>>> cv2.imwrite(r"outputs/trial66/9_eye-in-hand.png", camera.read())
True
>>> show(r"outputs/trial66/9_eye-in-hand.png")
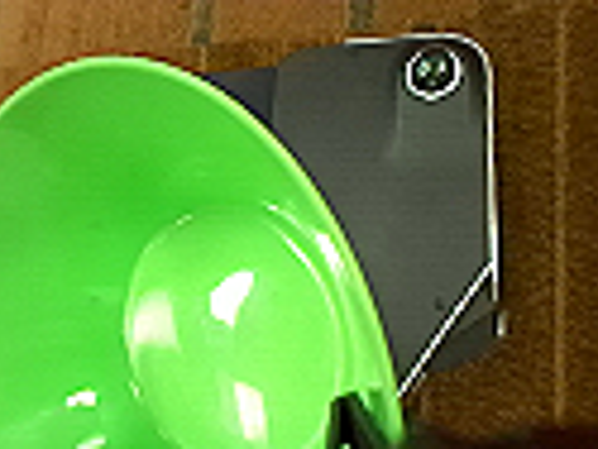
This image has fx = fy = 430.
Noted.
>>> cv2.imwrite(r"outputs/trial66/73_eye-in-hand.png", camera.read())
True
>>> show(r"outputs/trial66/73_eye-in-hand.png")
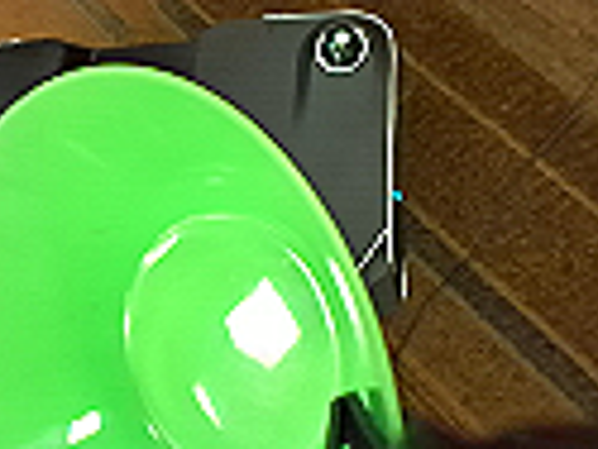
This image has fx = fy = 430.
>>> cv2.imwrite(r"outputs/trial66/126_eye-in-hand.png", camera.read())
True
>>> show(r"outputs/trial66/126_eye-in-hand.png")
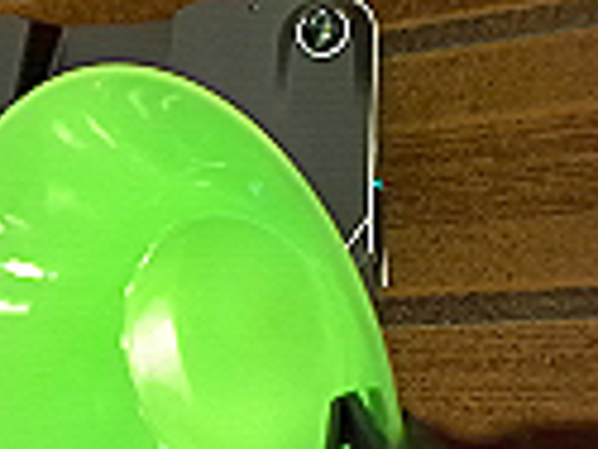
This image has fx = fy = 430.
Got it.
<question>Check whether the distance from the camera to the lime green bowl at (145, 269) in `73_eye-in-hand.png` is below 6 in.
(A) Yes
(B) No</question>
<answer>(B)</answer>
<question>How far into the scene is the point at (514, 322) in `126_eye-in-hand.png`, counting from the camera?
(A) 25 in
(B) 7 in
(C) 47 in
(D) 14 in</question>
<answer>(A)</answer>
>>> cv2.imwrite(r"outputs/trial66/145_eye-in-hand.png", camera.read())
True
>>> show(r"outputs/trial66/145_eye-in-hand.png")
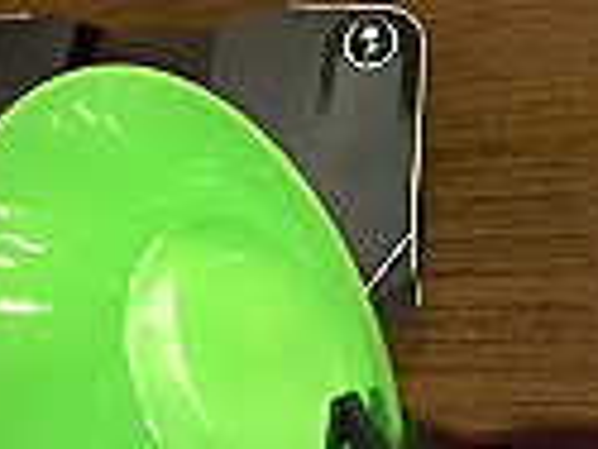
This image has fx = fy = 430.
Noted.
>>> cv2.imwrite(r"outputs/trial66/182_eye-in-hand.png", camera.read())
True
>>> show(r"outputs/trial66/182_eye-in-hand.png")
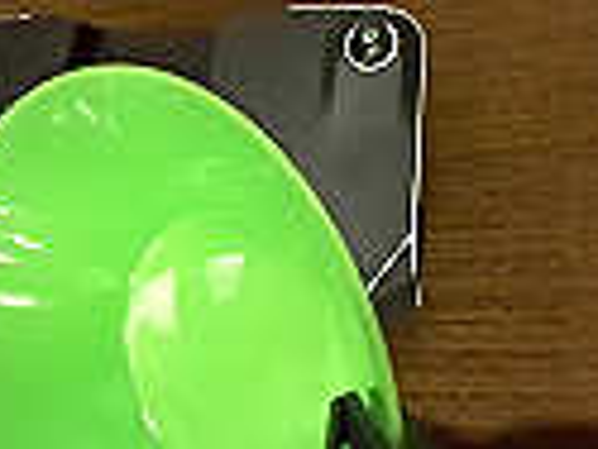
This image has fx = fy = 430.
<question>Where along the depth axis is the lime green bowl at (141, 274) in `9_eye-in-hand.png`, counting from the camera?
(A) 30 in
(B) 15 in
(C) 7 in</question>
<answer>(C)</answer>
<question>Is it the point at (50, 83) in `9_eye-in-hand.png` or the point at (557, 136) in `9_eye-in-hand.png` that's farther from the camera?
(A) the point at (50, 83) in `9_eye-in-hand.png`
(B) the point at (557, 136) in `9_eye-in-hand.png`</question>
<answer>(B)</answer>
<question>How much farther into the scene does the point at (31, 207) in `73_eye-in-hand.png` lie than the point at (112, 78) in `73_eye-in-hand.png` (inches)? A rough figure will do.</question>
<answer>1 in</answer>
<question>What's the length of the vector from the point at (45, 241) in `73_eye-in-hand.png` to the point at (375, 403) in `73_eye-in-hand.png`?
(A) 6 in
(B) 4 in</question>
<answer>(A)</answer>
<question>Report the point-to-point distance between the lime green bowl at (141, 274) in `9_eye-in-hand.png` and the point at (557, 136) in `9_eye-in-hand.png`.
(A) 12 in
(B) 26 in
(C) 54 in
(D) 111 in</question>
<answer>(B)</answer>
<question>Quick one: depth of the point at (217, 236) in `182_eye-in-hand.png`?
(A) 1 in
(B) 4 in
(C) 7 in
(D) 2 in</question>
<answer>(C)</answer>
